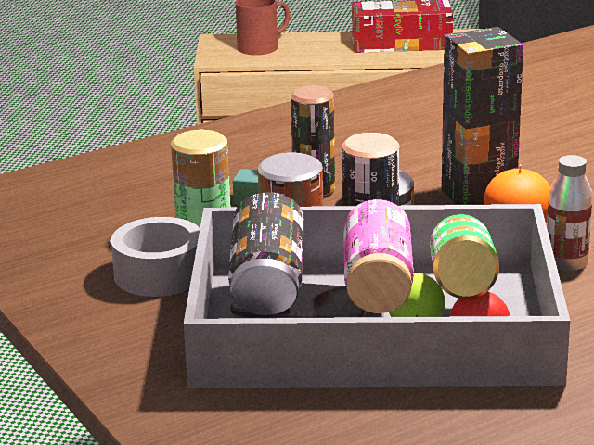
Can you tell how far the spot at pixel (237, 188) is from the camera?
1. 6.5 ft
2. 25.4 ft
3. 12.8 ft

1

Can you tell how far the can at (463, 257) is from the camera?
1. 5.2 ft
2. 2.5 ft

1

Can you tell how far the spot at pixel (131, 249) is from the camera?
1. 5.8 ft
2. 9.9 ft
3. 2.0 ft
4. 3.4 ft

1

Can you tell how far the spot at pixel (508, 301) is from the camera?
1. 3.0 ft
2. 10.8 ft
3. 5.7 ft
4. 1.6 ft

3

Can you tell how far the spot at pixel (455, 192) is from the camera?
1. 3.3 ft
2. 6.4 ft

2

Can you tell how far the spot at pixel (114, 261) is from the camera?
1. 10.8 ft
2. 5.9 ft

2

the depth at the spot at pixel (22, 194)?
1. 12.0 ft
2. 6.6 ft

2

